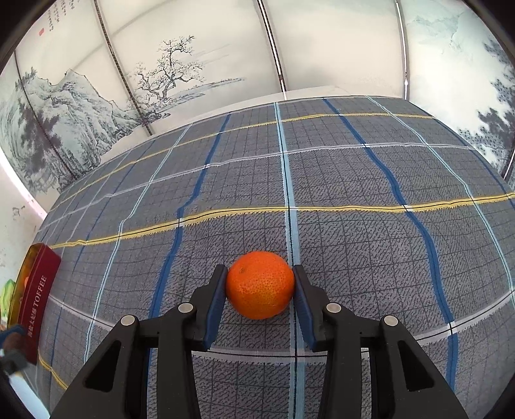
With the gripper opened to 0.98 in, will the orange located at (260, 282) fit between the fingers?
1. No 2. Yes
1
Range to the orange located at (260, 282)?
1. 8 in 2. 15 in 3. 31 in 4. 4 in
4
